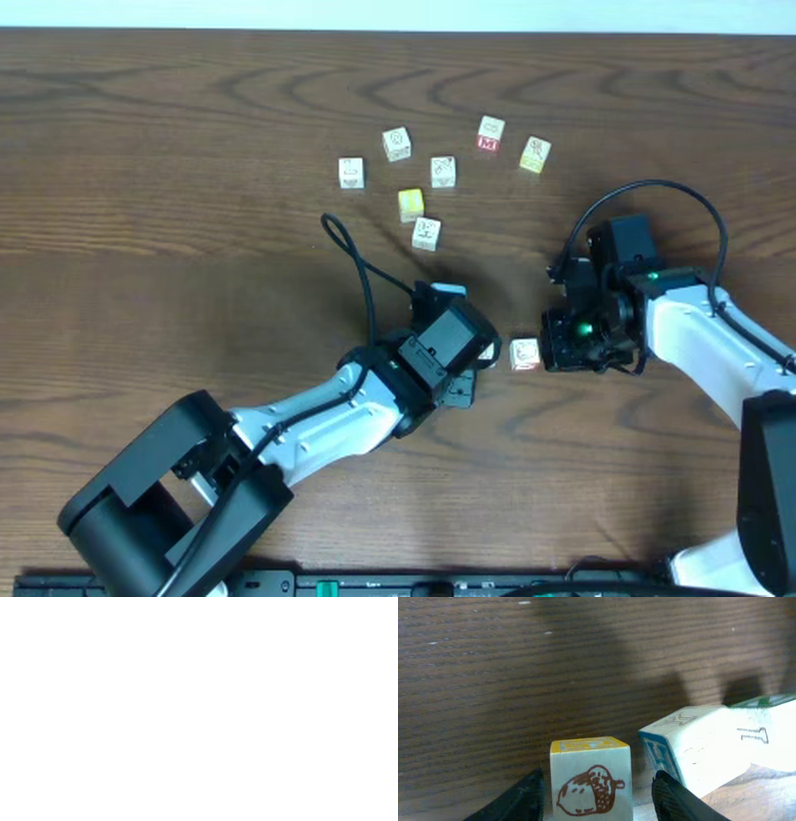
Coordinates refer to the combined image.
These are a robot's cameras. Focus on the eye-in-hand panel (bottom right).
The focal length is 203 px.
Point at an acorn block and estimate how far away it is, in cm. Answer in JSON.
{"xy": [591, 780], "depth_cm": 7.3}
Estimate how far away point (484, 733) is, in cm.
9.4
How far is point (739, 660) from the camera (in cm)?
12.2
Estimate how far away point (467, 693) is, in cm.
9.2
